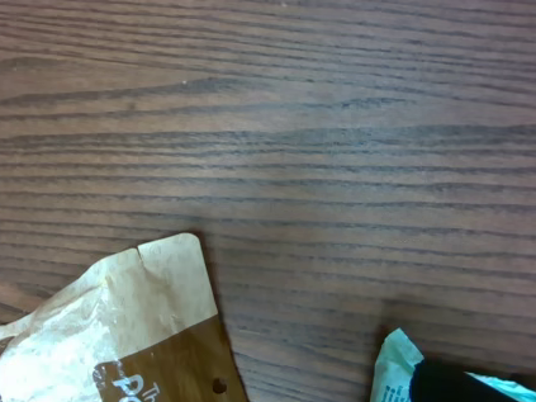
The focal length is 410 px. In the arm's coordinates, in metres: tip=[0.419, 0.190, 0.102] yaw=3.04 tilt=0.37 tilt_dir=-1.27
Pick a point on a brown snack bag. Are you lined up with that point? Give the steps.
Brown snack bag: at (119, 384)
Spot straight below the gripper: (248, 278)
Error right in the picture ≈ -0.054 m
Error up in the picture ≈ -0.043 m
Picture right, in the arm's axes = (cos(yaw), sin(yaw)) = (cos(3.04), sin(3.04)) = (-0.995, 0.101)
Picture up, in the arm's axes = (-sin(yaw), cos(yaw)) = (-0.101, -0.995)
Move = error right · picture right + error up · picture up = -0.054 · (-0.995, 0.101) + (-0.043) · (-0.101, -0.995) = (0.058, 0.037) m
Target = tip + move = (0.419, 0.190) + (0.058, 0.037) = (0.477, 0.227) m
Distance to move = √(0.058² + 0.037²) = 0.069 m
Lined up (within 0.02 m)? 0.069 ≥ 0.02, so no
